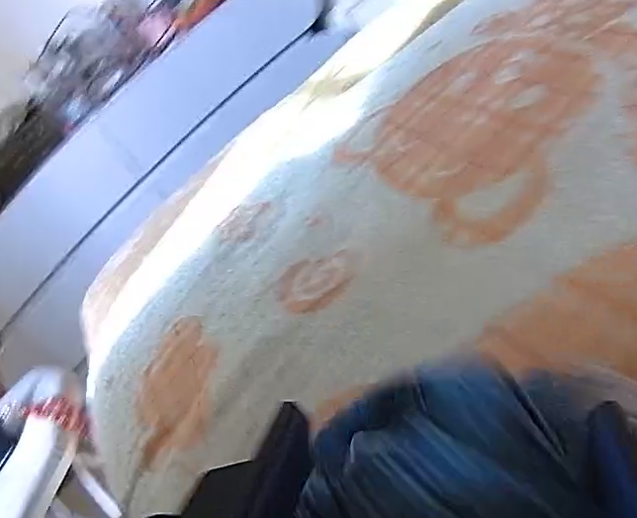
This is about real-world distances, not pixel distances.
1. How much distance lies between the point at (313, 109) and the point at (35, 228), point to point?
~2.9 feet
2. How far is the point at (598, 358) from me, looking through this camera?
~0.8 feet
3. whats closer to the camera the point at (313, 109) or the point at (106, 206)
the point at (313, 109)
4. Is the gap between the camera and the point at (8, 241) smaller than 6 feet?
yes
